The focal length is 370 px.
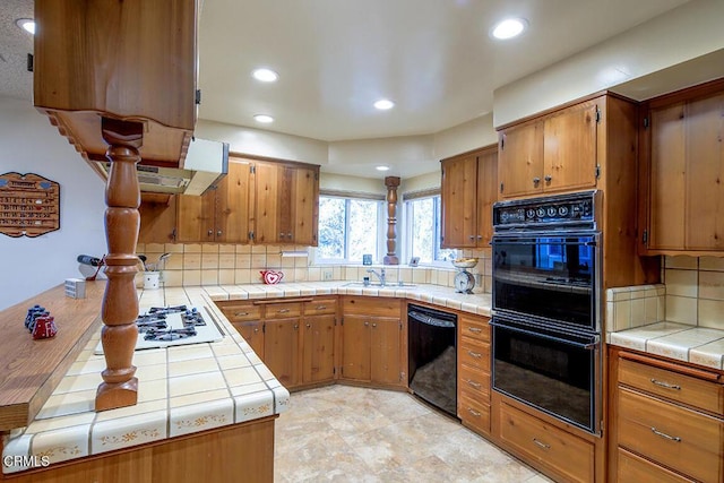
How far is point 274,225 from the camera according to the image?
3646mm

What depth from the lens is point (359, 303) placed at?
3535mm

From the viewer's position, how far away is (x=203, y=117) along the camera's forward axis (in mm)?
3281

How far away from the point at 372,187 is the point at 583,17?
2.97m

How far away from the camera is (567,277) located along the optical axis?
212cm

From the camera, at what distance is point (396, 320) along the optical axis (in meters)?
3.42

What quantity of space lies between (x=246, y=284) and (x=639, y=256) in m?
3.20

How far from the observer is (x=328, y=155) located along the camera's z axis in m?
3.95

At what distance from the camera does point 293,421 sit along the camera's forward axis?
285cm

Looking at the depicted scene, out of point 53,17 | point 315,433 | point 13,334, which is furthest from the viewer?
point 315,433

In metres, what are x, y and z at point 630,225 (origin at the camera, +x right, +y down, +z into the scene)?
(1.53, -0.09, 2.12)

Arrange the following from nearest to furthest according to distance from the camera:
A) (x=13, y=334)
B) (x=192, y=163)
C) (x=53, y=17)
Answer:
(x=53, y=17)
(x=13, y=334)
(x=192, y=163)

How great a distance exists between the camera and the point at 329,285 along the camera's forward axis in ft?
12.4

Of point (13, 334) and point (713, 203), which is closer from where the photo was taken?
point (13, 334)

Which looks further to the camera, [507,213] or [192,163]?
[507,213]

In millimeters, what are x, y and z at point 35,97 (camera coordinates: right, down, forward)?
(-645, -284, 737)

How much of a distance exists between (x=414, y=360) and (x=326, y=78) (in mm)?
2383

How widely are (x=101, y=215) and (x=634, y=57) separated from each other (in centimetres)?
396

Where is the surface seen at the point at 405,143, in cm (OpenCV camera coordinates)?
(44, -99, 376)

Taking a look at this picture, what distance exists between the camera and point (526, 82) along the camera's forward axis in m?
2.42

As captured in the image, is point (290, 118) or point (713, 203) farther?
point (290, 118)

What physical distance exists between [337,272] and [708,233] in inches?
122

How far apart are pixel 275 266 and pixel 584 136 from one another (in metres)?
2.95
